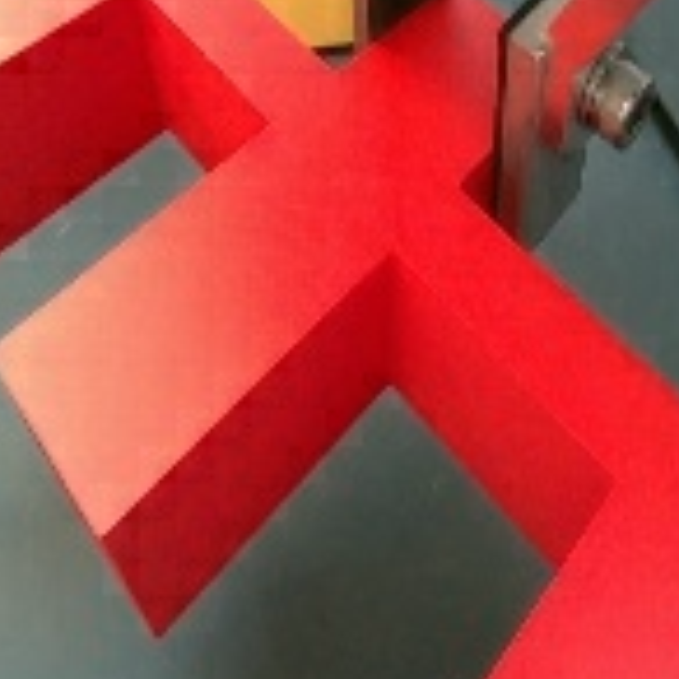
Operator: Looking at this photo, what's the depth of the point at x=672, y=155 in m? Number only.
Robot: 0.282
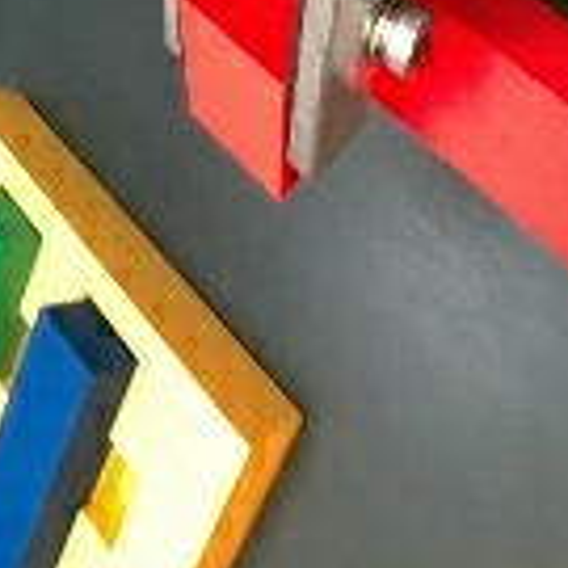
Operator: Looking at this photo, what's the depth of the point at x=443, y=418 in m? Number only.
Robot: 0.287
